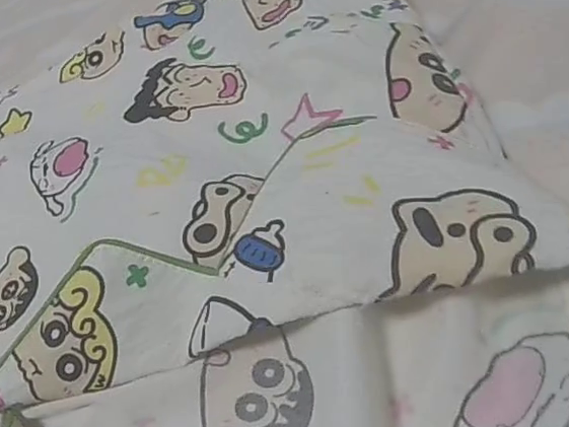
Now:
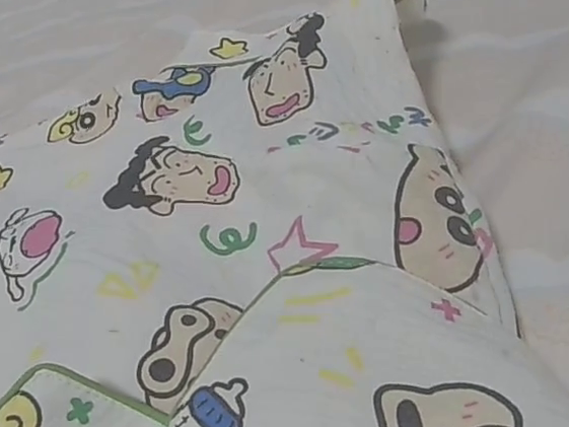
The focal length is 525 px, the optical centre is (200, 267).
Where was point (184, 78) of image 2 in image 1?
[179, 10]
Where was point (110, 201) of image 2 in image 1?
[130, 117]
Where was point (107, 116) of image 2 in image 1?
[113, 51]
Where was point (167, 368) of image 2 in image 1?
[209, 231]
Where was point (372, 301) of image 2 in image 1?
[378, 143]
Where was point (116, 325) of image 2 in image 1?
[156, 207]
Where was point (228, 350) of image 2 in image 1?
[260, 204]
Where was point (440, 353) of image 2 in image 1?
[442, 171]
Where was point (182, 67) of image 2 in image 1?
[175, 2]
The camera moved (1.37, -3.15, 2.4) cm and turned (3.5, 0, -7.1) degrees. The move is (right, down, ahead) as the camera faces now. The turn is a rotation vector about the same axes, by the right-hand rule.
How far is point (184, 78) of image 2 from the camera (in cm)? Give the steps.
In image 1: (179, 10)
Lens distortion: too large to triangulate
Depth by eye ≈ 27.5 cm
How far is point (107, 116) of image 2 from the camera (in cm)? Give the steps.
In image 1: (113, 51)
Lens distortion: too large to triangulate
Depth by eye ≈ 27.3 cm
